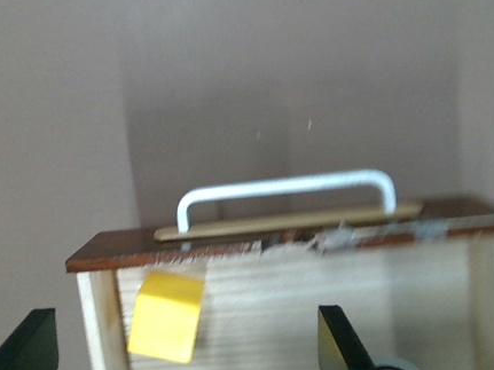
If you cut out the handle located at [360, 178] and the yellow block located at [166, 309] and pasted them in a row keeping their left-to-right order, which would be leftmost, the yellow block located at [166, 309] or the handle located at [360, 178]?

the yellow block

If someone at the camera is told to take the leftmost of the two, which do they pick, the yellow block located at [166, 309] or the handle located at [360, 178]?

the yellow block

